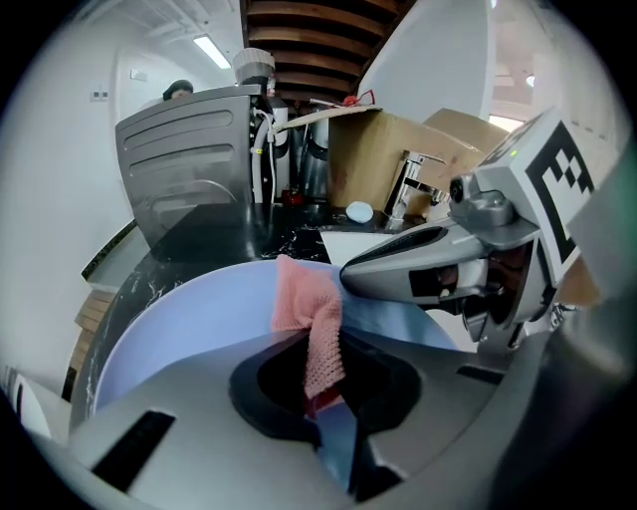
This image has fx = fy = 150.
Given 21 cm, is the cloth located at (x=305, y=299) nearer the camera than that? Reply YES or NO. YES
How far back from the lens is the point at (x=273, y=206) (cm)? 32.6 cm
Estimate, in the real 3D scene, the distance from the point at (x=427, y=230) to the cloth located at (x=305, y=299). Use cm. 11.8 cm
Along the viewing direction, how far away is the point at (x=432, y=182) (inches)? 13.9 in
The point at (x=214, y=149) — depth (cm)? 32.1 cm
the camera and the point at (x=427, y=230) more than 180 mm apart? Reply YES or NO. NO
